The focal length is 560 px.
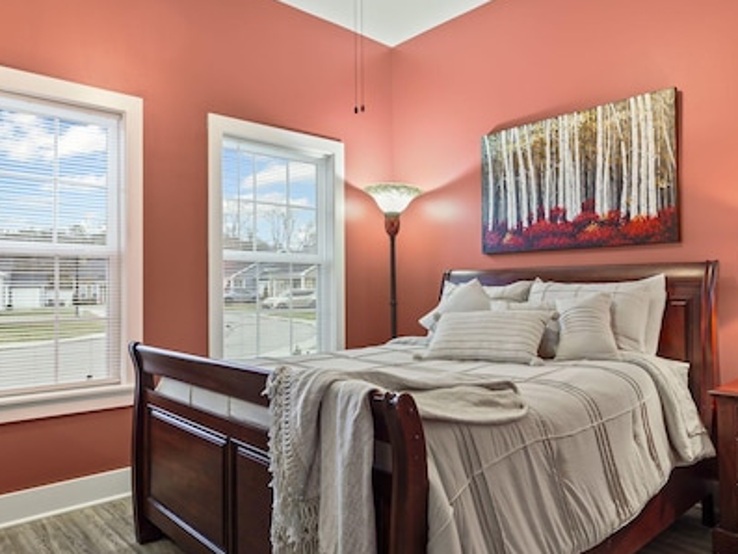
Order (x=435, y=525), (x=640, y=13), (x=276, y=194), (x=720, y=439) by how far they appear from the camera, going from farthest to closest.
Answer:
(x=276, y=194), (x=640, y=13), (x=720, y=439), (x=435, y=525)

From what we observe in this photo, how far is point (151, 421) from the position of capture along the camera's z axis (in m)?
2.53

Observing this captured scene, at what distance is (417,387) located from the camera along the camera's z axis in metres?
1.68

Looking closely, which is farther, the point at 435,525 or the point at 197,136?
the point at 197,136

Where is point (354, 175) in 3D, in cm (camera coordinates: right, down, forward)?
(-12, -80, 441)

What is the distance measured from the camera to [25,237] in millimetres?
2936

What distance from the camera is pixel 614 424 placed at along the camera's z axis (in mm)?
2092

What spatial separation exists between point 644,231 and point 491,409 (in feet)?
6.64

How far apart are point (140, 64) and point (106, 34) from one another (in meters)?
0.22

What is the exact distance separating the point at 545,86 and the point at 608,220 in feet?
3.30

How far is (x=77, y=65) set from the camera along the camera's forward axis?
9.95 ft

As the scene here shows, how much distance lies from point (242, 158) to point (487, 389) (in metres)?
2.64

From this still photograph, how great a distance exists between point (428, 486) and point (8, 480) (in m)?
2.48

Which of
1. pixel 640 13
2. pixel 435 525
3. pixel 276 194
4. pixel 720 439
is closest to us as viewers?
pixel 435 525

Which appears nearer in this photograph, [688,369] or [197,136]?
[688,369]

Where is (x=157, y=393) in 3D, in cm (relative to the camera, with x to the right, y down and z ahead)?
(-94, 51, 249)

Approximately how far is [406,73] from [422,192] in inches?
40.1

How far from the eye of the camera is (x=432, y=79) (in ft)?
14.4

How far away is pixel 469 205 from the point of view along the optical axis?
163 inches

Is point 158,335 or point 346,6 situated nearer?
point 158,335

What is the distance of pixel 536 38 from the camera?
370 centimetres

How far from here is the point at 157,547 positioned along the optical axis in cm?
252

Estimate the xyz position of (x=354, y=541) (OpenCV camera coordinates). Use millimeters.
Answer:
(-38, 660, 1408)
